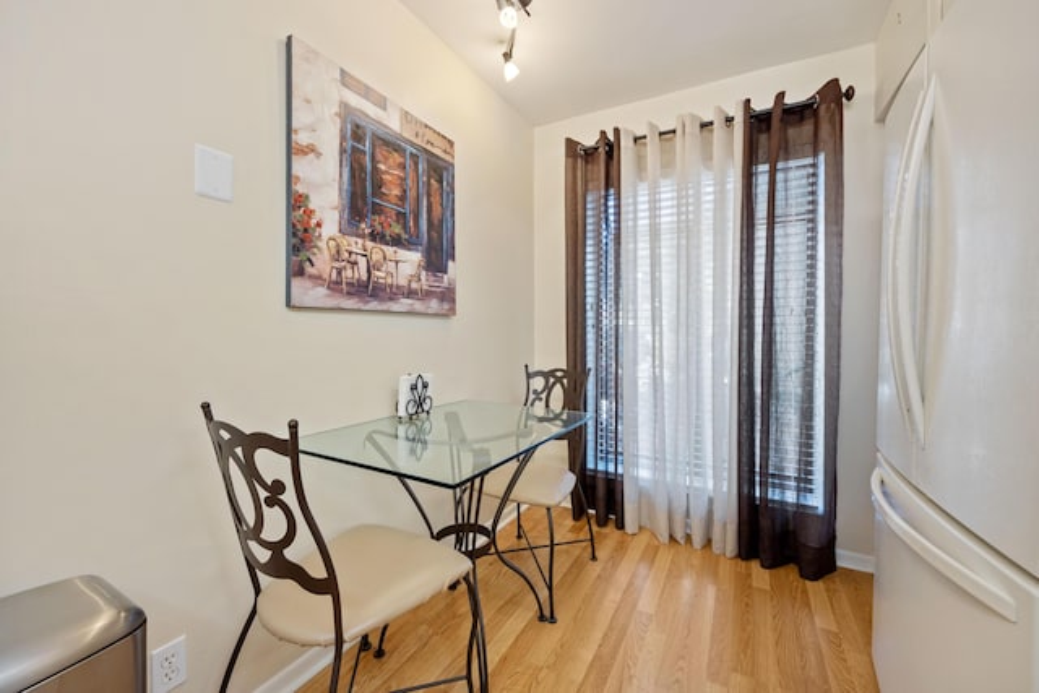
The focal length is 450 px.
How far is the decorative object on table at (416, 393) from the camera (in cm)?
194.1
